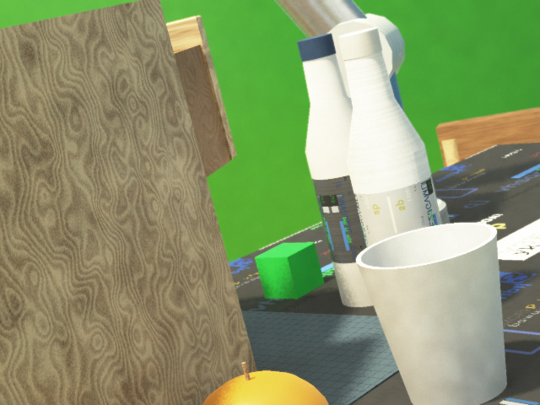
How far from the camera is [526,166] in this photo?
132.5 centimetres

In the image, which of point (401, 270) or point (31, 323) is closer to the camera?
point (31, 323)

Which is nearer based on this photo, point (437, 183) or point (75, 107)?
point (75, 107)

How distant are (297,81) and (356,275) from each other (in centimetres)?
325.8

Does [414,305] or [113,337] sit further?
[414,305]

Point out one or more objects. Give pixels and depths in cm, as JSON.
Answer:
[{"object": "cup", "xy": [440, 310], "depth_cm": 66.1}]

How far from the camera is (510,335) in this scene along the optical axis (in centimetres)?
78.7

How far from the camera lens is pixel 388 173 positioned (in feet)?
2.628

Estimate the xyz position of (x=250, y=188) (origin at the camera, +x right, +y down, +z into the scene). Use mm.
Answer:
(-75, -53, 4147)

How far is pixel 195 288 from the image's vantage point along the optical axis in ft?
2.314

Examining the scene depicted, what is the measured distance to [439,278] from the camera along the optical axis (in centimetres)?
65.4

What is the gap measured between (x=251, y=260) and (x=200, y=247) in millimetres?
482

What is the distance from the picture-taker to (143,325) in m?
0.629

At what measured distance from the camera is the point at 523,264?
3.098 ft

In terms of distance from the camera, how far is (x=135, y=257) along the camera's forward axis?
0.634 meters

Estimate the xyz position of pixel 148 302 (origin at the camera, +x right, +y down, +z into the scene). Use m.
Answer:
(-0.071, 0.058, 0.640)

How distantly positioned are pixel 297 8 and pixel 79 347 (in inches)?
22.64

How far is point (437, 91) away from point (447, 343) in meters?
3.722
